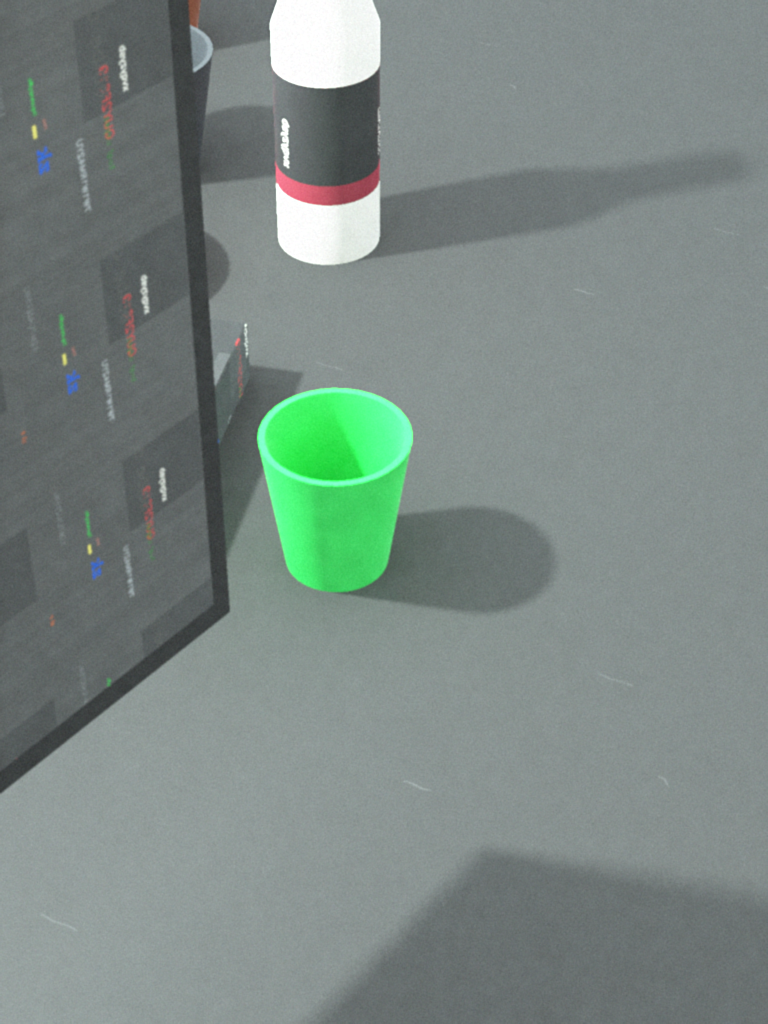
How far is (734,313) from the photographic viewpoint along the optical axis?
108.1 centimetres

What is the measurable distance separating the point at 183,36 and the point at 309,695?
1.207ft

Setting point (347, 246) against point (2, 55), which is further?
point (347, 246)

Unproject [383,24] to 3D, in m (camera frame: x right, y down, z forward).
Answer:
(0.000, -0.342, 1.341)

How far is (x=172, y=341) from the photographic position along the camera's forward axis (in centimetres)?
62.6

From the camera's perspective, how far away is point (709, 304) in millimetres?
1088

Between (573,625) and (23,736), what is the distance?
319 mm

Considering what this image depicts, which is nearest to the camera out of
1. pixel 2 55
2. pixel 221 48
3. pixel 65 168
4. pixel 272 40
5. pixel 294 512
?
pixel 2 55

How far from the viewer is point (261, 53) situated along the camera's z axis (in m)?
1.309

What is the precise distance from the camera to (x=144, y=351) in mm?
617

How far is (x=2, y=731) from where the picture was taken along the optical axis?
2.114 feet

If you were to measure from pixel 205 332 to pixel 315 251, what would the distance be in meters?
0.482

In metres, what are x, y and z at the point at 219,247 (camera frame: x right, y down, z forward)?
(-0.097, -0.156, 1.130)

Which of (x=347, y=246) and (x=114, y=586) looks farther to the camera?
(x=347, y=246)

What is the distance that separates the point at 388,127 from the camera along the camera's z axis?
1.235 metres

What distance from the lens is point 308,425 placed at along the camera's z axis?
90.8cm

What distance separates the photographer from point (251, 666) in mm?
872

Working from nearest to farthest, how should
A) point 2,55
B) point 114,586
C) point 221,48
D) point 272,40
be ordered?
point 2,55 → point 114,586 → point 272,40 → point 221,48

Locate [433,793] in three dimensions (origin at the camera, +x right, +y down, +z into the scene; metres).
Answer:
(0.021, 0.120, 0.816)

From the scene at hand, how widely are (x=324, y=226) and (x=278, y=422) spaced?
9.45 inches

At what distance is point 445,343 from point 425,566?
0.596 ft

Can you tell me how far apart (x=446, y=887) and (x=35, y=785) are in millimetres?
183
